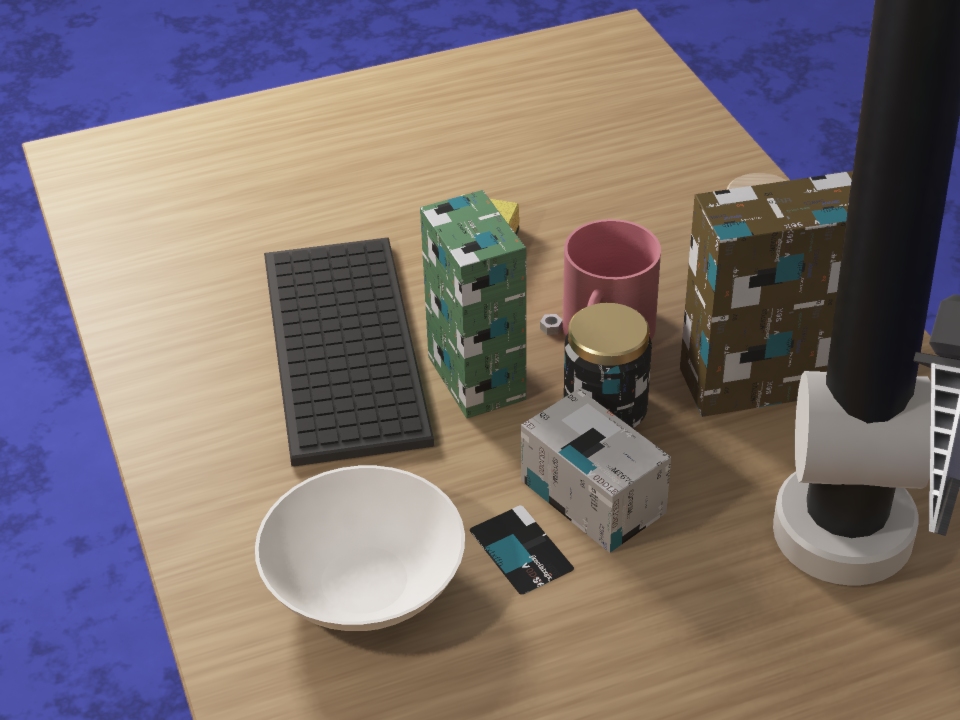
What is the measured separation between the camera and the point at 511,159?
1792 mm

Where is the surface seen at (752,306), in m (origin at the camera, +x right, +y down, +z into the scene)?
(0.238, -0.047, 1.402)

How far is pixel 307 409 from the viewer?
147.7 centimetres

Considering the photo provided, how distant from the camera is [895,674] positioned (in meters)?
1.26

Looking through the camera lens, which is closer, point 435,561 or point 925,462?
point 925,462

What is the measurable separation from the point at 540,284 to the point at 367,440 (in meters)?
0.28

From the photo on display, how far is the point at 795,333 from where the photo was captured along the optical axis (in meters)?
1.44

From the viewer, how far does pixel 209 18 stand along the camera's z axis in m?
3.34

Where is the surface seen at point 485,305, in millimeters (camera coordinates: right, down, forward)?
(5, -48, 1405)

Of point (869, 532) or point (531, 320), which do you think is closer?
point (869, 532)

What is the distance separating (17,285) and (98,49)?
74.9 cm

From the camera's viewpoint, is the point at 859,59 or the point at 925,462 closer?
the point at 925,462

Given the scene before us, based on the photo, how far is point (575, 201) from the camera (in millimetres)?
1732

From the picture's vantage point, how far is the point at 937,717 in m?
1.24

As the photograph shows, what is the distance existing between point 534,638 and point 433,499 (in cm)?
14.7

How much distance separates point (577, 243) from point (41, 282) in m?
1.43

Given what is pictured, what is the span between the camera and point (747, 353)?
1.44 m

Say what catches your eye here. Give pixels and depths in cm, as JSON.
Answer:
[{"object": "card", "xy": [521, 549], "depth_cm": 136.8}, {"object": "box", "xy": [475, 302], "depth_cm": 139.8}]
